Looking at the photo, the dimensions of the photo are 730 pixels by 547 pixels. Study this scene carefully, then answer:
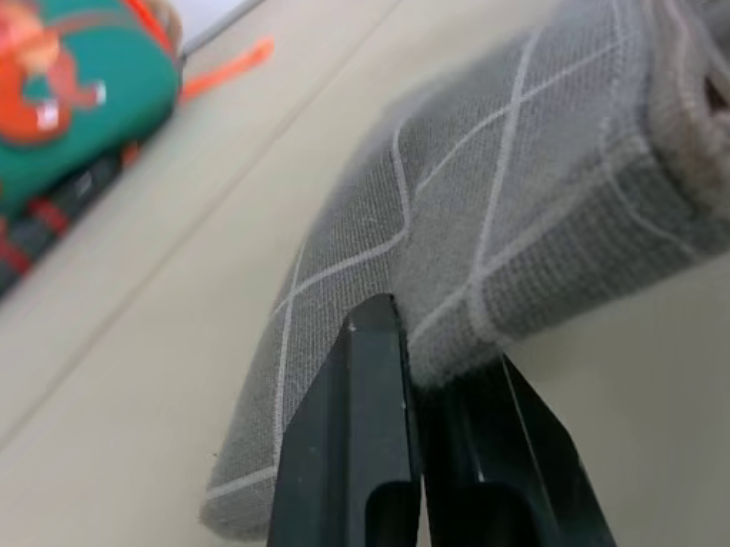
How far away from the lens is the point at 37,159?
421 mm

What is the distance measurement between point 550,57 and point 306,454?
6.6 cm

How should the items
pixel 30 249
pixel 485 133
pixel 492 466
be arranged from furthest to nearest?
pixel 30 249, pixel 485 133, pixel 492 466

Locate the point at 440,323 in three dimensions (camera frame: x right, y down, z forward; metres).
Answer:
(0.009, 0.006, 0.068)

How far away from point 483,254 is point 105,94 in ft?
1.51

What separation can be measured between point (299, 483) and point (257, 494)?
4.1 centimetres

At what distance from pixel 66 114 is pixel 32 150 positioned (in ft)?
0.12

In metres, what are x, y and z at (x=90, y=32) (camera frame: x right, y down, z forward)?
(-0.222, -0.196, 0.454)

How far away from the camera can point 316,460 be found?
0.199ft

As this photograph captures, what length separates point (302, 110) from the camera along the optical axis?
0.37 metres

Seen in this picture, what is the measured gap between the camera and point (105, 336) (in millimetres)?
286

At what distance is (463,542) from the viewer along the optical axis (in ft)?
0.20

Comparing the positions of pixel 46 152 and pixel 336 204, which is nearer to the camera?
pixel 336 204

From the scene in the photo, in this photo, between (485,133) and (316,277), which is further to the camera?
(316,277)

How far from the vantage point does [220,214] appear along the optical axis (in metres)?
0.32

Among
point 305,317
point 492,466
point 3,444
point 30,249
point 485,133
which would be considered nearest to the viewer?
point 492,466

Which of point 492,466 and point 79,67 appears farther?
point 79,67

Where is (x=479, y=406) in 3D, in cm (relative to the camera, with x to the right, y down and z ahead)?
(1.3, 1.5, 6.3)

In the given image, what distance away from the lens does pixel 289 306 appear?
4.99 inches

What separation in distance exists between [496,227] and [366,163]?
0.07 metres

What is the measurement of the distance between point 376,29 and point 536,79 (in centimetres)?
35.5

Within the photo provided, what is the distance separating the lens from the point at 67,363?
11.28 inches

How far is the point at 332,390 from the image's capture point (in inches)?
2.57
